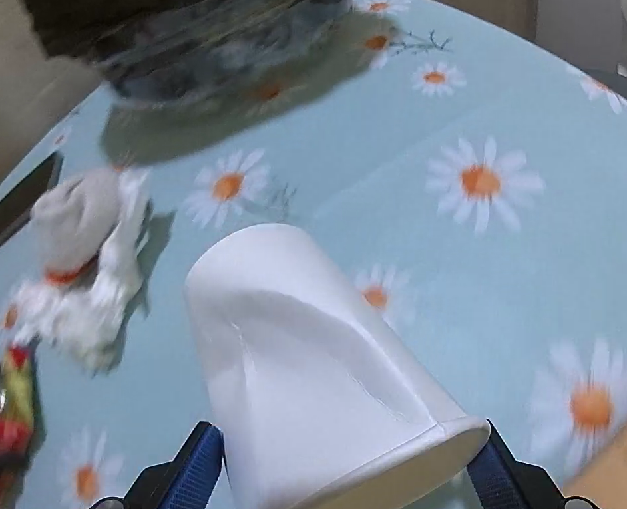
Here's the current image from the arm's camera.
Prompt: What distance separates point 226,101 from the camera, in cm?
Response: 32.2 centimetres

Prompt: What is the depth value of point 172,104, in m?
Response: 0.294 metres

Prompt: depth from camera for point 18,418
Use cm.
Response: 20.9 centimetres

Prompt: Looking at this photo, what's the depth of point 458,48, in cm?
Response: 28.3 centimetres

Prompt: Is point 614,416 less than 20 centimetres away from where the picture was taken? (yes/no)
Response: Yes

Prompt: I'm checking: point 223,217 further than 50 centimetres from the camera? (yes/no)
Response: No

